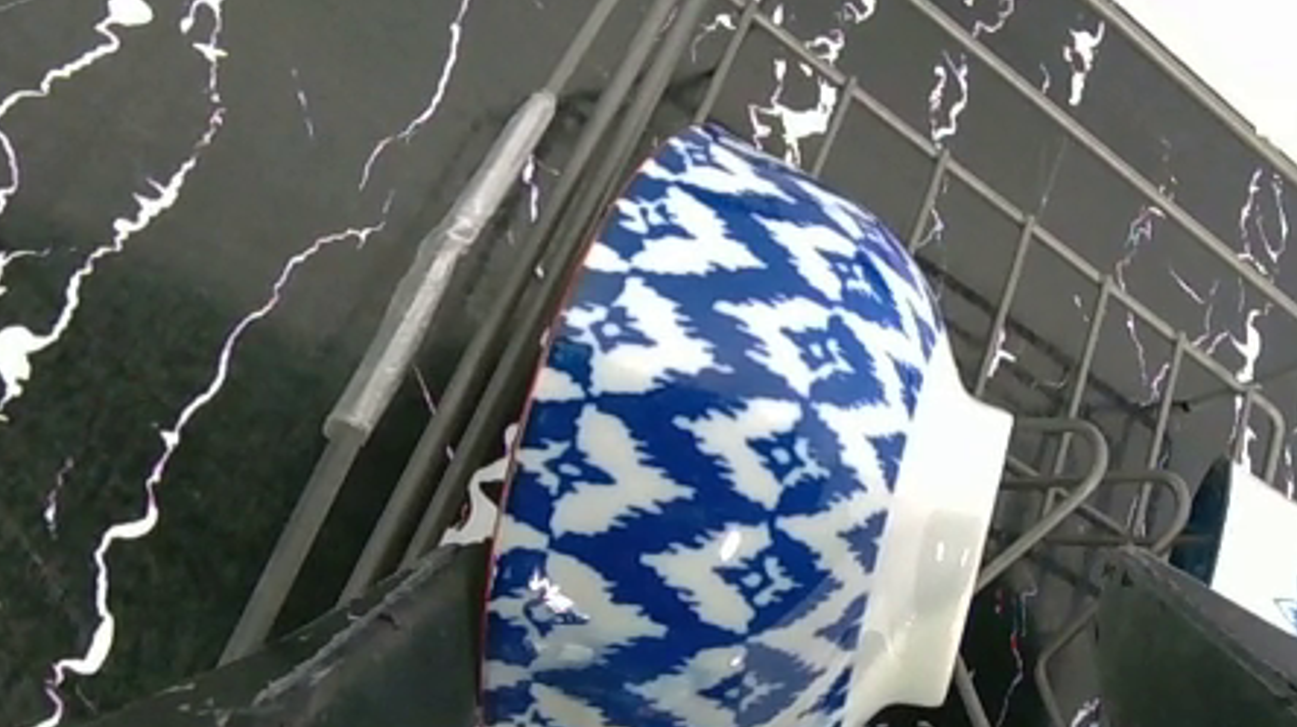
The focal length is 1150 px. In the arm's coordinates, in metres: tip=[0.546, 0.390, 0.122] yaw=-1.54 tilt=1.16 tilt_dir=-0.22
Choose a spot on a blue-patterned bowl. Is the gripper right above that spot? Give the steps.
Blue-patterned bowl: pixel (760, 465)
Spot straight below the gripper: (780, 575)
Error right in the picture ≈ -0.008 m
Error up in the picture ≈ 0.012 m
Picture right, in the arm's axes = (cos(yaw), sin(yaw)) = (cos(-1.54), sin(-1.54)) = (0.031, -1.000)
Picture up, in the arm's axes = (-sin(yaw), cos(yaw)) = (1.000, 0.031)
Move = error right × picture right + error up × picture up = -0.008 × (0.031, -1.000) + 0.012 × (1.000, 0.031) = (0.012, 0.008) m
New position = tip + move = (0.546, 0.390) + (0.012, 0.008) = (0.558, 0.398) m
Distance to move = √(0.012² + 0.008²) = 0.014 m
Lined up (within 0.02 m)? 0.014 < 0.02, so yes
